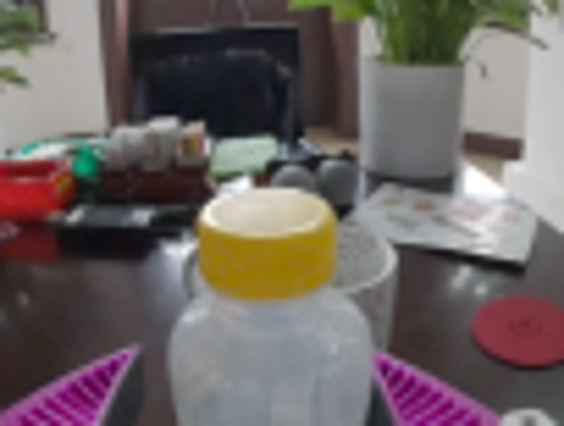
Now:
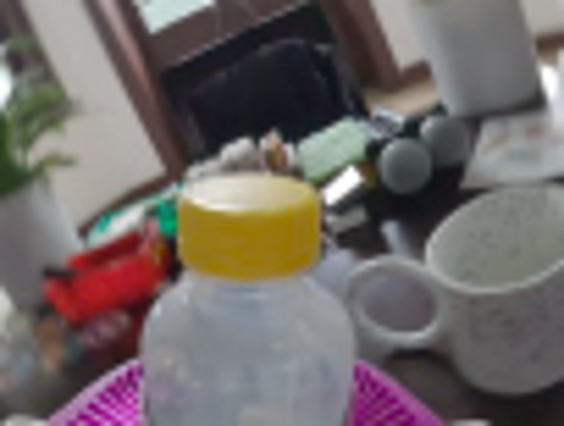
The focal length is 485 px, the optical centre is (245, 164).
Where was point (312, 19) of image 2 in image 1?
[288, 42]
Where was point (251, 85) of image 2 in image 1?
[207, 79]
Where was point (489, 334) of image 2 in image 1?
hidden
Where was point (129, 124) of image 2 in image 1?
[93, 74]
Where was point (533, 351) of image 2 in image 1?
hidden
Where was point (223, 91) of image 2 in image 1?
[181, 74]
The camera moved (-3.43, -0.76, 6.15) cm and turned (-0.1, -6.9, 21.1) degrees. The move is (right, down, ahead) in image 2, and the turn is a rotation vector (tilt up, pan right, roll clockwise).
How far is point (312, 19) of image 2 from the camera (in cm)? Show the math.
Match in image 1: (288, 42)
Lens distortion: too large to triangulate
Depth by eye ≈ 109.7 cm
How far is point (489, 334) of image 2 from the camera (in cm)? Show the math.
Match in image 1: hidden, so can't triangulate
Depth by eye ≈ 19.7 cm
